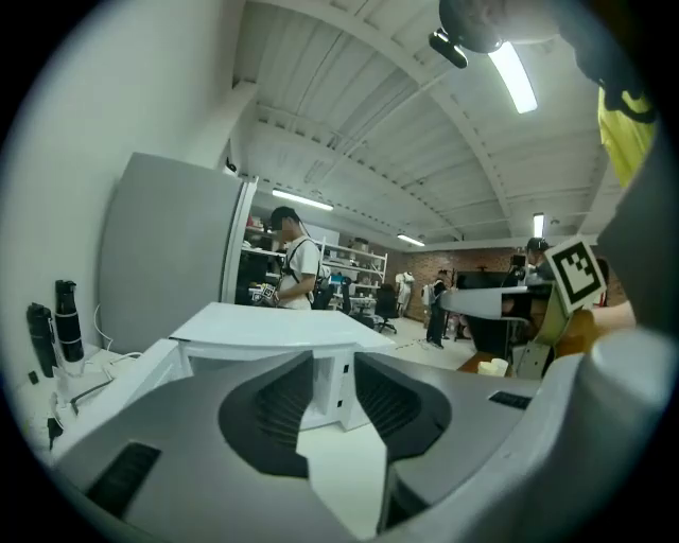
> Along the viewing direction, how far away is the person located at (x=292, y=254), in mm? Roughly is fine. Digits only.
1174
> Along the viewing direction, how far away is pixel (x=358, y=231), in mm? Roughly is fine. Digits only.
4617
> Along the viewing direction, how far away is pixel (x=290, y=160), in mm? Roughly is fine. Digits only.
2301
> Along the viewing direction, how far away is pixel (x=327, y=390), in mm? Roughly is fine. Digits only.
320
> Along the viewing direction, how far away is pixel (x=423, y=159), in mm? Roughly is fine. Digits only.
1846
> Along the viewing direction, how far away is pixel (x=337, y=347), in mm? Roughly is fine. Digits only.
313
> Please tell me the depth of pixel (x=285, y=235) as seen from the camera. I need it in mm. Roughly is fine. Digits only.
1200
